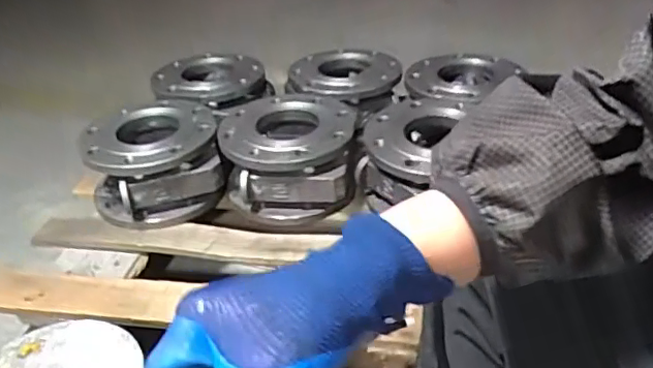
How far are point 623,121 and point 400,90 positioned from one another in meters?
0.821

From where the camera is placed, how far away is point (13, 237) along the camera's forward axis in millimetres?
1098

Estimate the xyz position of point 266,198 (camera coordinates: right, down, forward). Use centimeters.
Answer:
(-9.1, 2.3, 87.5)

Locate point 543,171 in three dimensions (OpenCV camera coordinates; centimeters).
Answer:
(10.3, -0.6, 27.5)

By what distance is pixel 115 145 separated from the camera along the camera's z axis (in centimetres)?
84.4

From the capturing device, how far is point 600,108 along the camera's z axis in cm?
29.7

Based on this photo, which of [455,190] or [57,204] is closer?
[455,190]

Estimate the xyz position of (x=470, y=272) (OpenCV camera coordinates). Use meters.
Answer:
(0.074, 0.045, 0.299)

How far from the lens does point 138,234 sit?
872 mm

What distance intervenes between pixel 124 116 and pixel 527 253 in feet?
2.569

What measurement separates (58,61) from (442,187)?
1.493 m

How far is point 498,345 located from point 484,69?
0.715 metres

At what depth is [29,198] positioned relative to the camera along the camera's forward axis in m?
1.188

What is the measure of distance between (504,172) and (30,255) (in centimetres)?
95.1

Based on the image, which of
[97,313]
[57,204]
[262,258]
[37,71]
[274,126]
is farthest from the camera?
[37,71]

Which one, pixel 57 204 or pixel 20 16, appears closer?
pixel 57 204

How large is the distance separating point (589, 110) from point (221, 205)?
75.3cm

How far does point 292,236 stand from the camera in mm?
897

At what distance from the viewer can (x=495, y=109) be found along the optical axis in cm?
32.6

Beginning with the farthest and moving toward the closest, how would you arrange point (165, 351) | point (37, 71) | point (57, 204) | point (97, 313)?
point (37, 71)
point (57, 204)
point (97, 313)
point (165, 351)

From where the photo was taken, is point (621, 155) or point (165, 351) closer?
point (165, 351)

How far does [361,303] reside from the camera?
0.880ft

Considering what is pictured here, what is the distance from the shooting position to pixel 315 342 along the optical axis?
10.14 inches
